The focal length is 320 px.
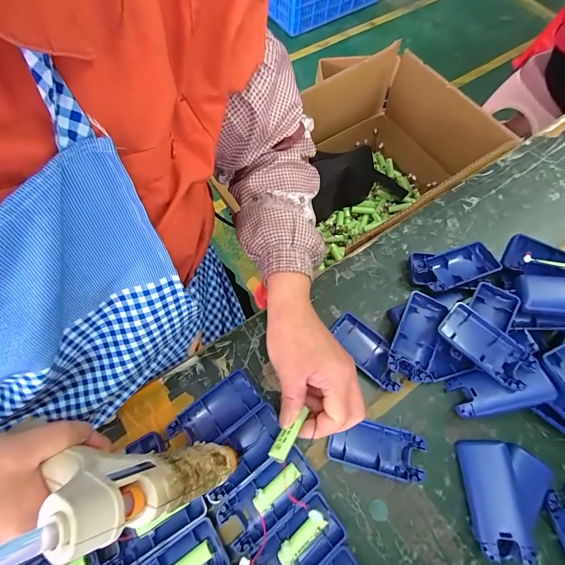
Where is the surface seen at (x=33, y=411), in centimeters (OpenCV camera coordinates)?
(-20.3, 10.5, 25.7)

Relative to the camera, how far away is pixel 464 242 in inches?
16.49

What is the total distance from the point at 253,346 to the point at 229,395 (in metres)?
0.06

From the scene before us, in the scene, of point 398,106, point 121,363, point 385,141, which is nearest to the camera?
point 121,363

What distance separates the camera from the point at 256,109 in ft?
0.85

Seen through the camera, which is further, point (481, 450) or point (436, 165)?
point (436, 165)

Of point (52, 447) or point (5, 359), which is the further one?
point (52, 447)

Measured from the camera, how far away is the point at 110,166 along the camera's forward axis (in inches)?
6.78

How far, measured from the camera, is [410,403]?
0.34 meters

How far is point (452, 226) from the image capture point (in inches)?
16.84

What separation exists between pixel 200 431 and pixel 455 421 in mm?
264

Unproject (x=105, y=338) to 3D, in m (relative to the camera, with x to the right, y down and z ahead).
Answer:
(-0.138, 0.043, 0.247)

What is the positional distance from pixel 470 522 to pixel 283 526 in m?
0.17

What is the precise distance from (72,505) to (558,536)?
396 mm

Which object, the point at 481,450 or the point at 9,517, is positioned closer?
the point at 9,517

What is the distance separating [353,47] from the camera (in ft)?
6.20

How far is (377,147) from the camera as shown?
2.496ft

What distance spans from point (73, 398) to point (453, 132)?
0.69 m

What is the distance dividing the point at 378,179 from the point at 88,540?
2.329 ft

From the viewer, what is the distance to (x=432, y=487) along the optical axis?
0.30m

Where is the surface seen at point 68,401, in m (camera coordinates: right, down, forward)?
(-0.177, 0.098, 0.261)

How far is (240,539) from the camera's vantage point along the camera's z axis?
279mm

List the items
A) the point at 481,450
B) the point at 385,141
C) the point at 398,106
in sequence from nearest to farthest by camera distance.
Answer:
the point at 481,450
the point at 398,106
the point at 385,141
